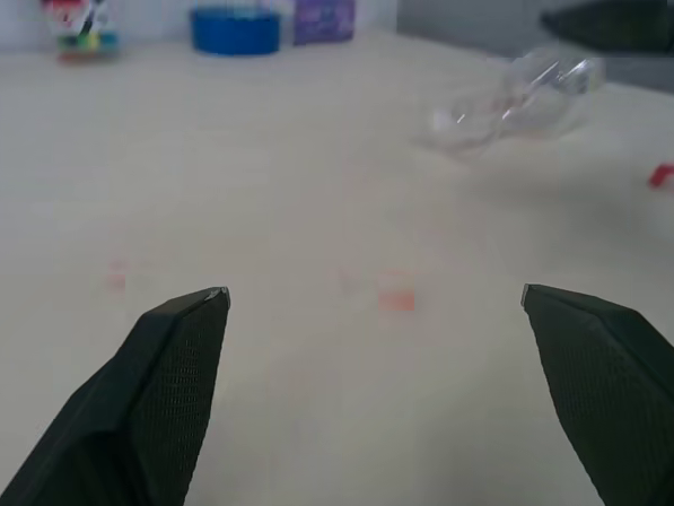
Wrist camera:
Query: Estimate the camera's range to the surface at <461, 180>.
Result: It's about 29.4 centimeters away.
Query: Using depth, how far is the surface at <464, 154> from the surface at <461, 180>?
Result: Around 4.4 centimeters.
Query: distance from the surface at <208, 359> to the surface at <93, 23>?
Result: Around 53.8 centimeters, point to point.
Query: So how much further back is the surface at <651, 176> than the surface at <208, 359>, then?
Result: That's about 21.8 centimeters.
